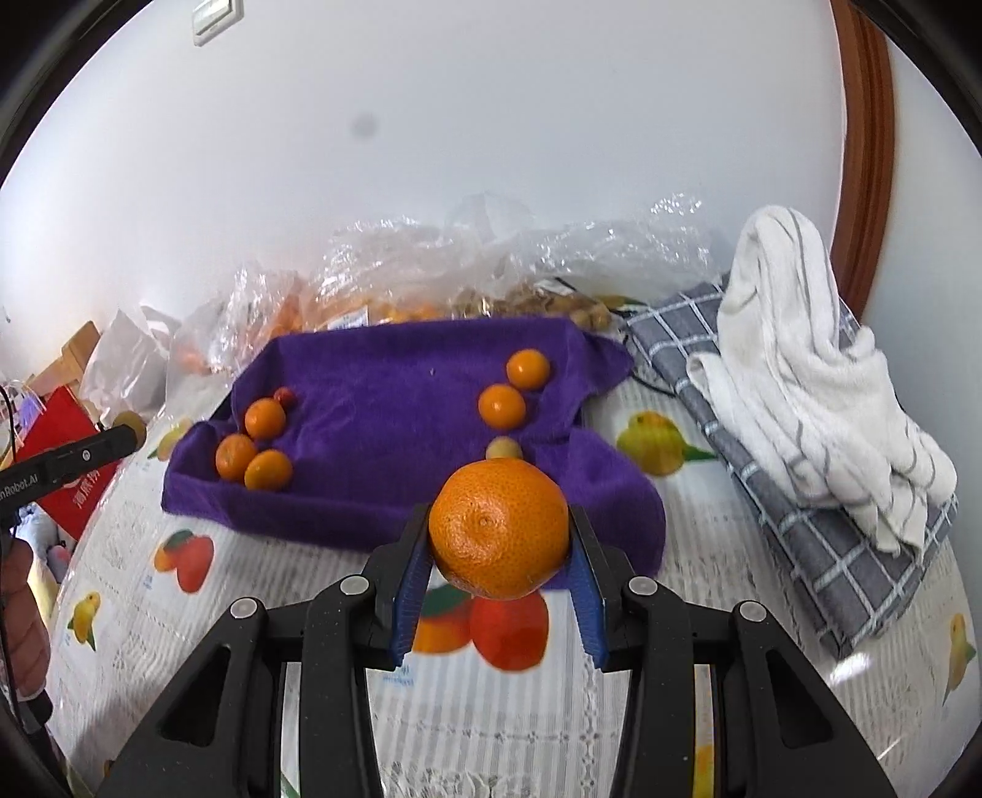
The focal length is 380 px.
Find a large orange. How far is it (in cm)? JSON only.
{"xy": [499, 516], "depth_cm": 9.6}
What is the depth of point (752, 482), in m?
0.193
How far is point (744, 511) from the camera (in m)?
0.204
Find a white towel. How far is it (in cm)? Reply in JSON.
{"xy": [813, 408], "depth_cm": 17.4}
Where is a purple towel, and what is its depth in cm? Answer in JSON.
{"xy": [383, 422], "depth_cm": 29.7}
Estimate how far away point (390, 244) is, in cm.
36.5
